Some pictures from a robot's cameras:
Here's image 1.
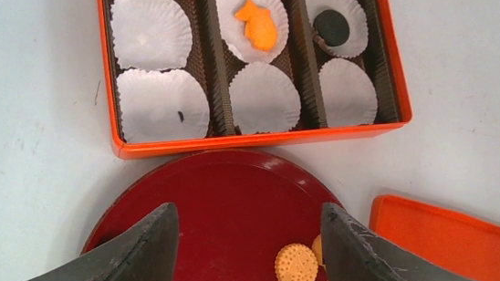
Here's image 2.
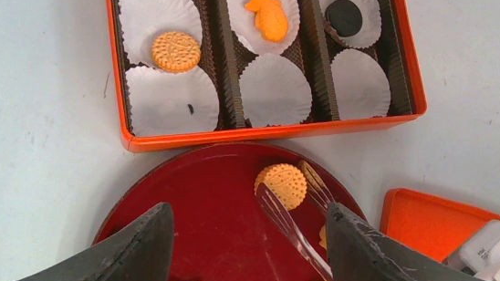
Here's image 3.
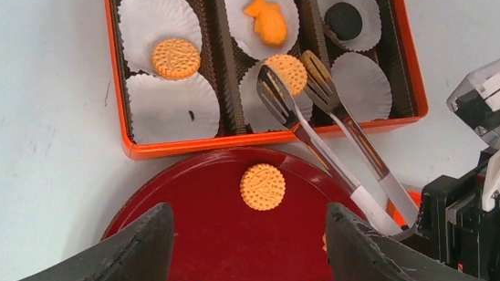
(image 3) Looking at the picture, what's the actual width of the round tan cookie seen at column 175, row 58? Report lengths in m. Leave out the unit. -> 0.048
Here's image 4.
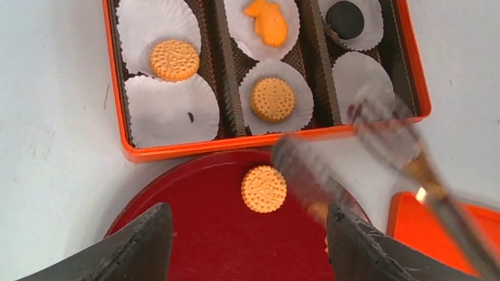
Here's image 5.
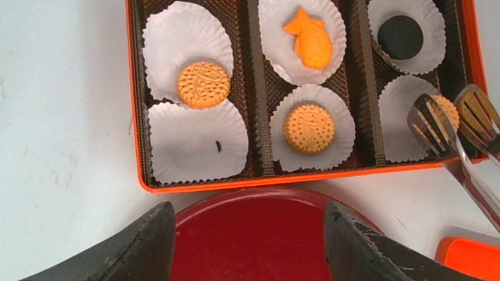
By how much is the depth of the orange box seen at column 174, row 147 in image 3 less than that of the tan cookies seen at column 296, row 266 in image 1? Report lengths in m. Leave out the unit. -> 0.070
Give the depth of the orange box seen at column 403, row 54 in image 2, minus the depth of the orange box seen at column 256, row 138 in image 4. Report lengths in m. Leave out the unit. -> 0.085
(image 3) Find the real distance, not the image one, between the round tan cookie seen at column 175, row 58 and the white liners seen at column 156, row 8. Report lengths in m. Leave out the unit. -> 0.063
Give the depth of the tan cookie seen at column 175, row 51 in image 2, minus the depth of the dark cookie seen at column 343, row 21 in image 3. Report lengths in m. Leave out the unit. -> -0.077
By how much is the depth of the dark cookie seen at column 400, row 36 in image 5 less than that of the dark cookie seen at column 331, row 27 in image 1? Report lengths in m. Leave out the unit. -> 0.075
